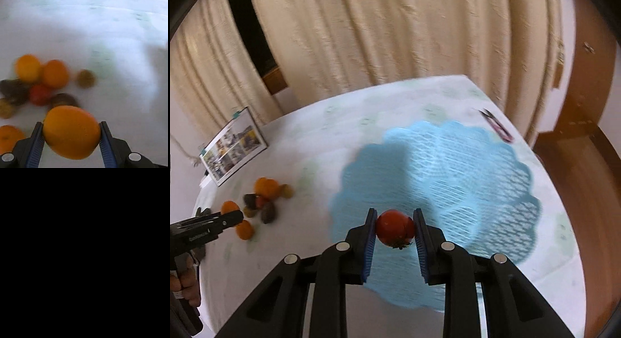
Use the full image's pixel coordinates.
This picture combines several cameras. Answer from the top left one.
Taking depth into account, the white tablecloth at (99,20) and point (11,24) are 0.166 m apart.
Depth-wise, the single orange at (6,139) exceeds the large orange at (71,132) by 0.053 m.
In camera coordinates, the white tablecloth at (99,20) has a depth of 0.298 m.
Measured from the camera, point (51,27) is 0.272 m away.
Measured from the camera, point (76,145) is 0.098 m away.
